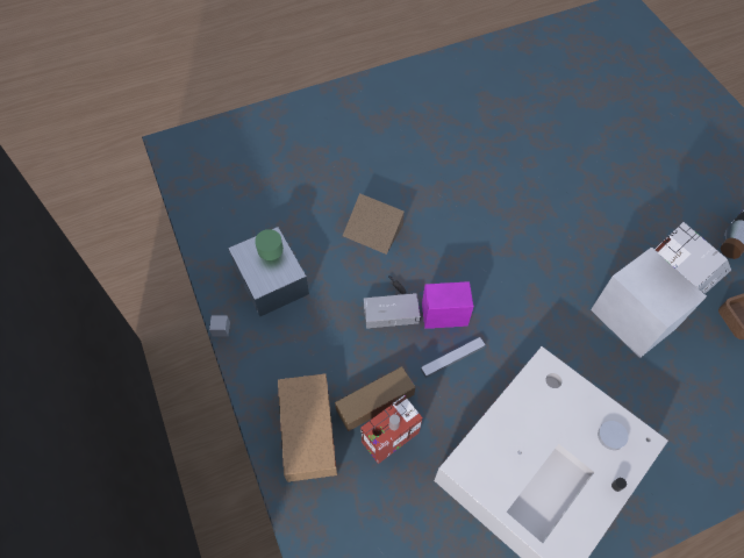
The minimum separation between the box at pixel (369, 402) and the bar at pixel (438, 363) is 2.7 cm.
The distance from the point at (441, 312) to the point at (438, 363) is 7.2 cm.
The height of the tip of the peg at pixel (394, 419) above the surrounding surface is 2.4 cm.
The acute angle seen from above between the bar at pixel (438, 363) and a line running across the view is 28 deg.
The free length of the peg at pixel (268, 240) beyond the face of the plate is 2.4 cm.
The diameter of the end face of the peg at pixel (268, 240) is 3.7 cm.
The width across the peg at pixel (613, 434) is 3.4 cm.
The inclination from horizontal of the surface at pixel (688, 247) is 39 deg.
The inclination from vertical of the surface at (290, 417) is 90 deg.
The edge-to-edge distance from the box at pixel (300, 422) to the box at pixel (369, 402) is 0.8 cm.
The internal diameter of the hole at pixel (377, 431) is 1.2 cm.
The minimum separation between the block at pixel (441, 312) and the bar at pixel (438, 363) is 2.6 cm.
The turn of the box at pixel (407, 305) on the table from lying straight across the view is 6 deg.
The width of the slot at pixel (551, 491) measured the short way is 5.1 cm.
